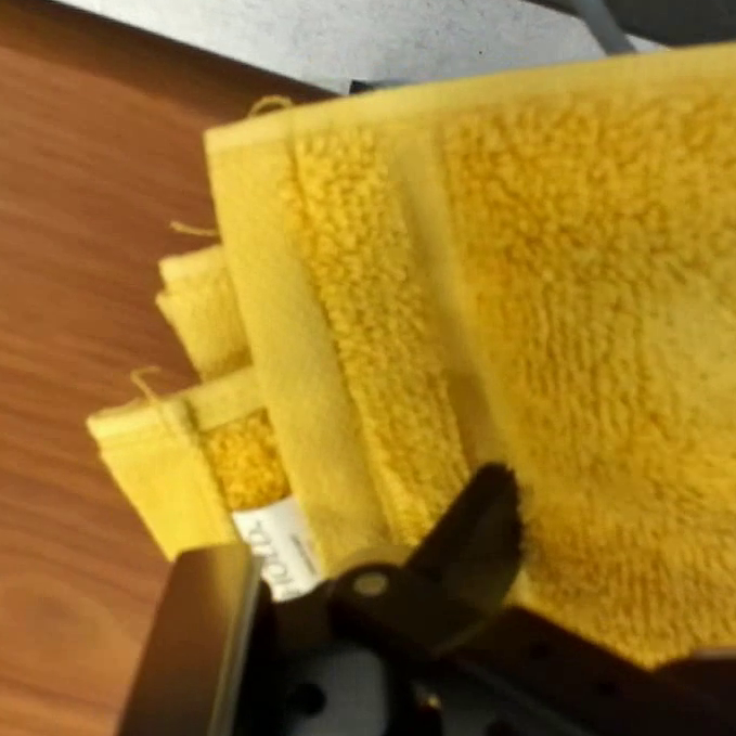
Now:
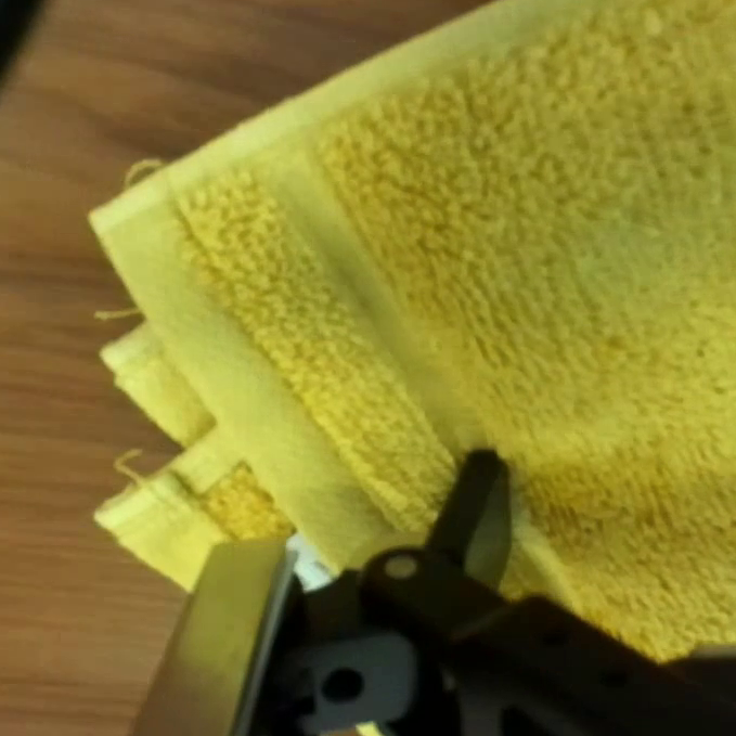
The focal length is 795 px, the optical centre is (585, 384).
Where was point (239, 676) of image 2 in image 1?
on the gripper
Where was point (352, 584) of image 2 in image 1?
on the gripper
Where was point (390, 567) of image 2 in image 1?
on the gripper
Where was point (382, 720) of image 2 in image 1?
on the gripper
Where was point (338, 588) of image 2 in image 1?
on the gripper
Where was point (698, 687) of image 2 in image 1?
on the gripper
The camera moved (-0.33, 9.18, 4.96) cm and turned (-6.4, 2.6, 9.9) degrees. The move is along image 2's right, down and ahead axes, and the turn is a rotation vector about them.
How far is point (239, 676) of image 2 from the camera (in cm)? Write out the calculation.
Match in image 1: it moves with the camera, so can't triangulate
Estimated depth ≈ 8.9 cm
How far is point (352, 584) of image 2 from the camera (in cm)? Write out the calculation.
Match in image 1: it moves with the camera, so can't triangulate
Estimated depth ≈ 11.6 cm
